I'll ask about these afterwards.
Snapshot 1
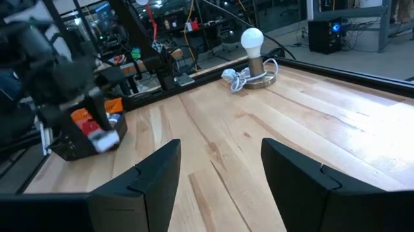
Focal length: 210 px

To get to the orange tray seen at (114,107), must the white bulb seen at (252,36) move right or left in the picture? left
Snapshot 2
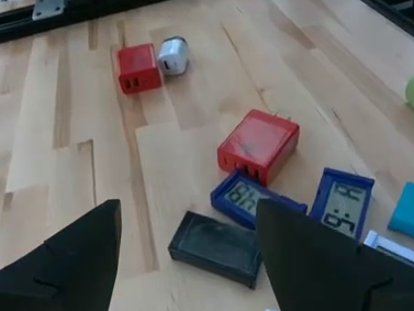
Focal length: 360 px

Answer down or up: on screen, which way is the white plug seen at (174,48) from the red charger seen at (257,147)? up
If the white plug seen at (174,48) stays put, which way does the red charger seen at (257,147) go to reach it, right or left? left
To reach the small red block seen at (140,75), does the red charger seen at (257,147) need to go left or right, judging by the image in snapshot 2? left
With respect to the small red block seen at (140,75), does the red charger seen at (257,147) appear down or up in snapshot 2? down
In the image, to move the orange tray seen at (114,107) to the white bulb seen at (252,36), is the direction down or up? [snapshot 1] up
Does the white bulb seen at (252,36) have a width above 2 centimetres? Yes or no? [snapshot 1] yes
